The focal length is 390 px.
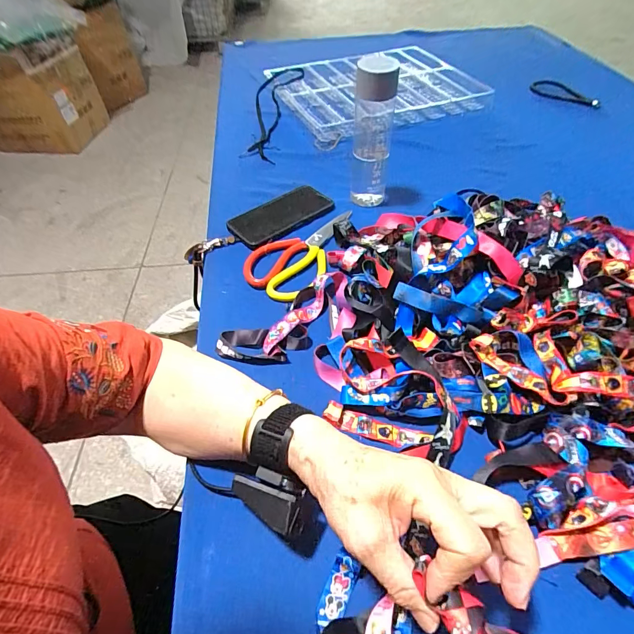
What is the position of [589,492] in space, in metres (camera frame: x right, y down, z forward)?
(0.234, 0.151, 0.337)

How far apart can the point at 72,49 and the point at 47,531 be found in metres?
2.547

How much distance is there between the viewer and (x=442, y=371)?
1.315 feet

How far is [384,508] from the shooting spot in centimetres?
24.5

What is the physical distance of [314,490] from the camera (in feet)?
0.904

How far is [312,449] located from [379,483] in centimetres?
5.8

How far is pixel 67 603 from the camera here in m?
0.251

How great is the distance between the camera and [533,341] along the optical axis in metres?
0.419

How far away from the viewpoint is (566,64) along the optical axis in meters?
1.055

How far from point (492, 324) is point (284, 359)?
0.231m

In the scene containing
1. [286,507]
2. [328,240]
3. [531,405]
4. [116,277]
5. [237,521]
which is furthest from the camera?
[116,277]

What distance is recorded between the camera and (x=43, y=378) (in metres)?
0.282

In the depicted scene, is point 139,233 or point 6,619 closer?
point 6,619

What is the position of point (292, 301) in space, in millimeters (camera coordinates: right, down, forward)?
(-31, -20, 504)

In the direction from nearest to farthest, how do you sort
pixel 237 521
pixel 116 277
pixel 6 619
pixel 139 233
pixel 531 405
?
pixel 6 619 < pixel 237 521 < pixel 531 405 < pixel 116 277 < pixel 139 233

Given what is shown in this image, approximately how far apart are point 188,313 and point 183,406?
63.6 centimetres

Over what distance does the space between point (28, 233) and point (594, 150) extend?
218.9 cm

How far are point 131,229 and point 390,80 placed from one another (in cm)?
164.5

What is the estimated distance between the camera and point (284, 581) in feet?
1.040

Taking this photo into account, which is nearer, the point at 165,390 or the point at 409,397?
the point at 165,390

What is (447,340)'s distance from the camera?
17.19 inches

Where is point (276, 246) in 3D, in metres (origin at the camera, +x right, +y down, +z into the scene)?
(-0.059, -0.102, 0.569)

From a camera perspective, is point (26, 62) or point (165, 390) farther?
point (26, 62)
